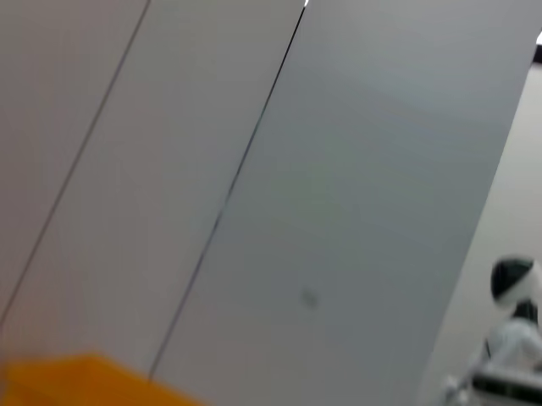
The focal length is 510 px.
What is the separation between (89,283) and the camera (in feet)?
1.953

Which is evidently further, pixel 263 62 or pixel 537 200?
pixel 537 200

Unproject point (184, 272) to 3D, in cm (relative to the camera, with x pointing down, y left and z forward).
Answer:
(10.7, 12.9, 82.0)

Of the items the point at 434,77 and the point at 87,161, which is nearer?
the point at 87,161

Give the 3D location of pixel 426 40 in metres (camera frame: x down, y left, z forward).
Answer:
(-0.289, -0.281, 0.909)

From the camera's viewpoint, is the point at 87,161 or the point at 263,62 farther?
the point at 263,62

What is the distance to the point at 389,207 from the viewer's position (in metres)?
0.844

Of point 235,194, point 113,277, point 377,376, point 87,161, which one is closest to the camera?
point 87,161

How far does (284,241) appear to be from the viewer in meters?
0.864

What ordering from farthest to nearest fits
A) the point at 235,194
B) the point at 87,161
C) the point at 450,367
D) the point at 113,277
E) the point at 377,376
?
the point at 450,367, the point at 235,194, the point at 377,376, the point at 113,277, the point at 87,161

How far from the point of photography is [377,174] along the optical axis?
0.862 m

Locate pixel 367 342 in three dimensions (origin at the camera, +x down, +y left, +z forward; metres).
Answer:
(0.213, -0.157, 0.799)

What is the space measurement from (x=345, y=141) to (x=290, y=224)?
173mm

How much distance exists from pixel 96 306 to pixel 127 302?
0.068 metres

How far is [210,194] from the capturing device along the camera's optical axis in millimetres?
819

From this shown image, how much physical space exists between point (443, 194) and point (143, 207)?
18.83 inches

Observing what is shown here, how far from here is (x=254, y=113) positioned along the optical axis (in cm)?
88.4

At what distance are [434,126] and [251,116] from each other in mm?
306

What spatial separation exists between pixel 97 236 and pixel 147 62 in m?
0.205

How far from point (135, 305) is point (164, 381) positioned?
0.217m

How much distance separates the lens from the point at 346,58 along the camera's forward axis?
927mm

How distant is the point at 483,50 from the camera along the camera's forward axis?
0.886m

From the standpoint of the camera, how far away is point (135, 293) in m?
0.693
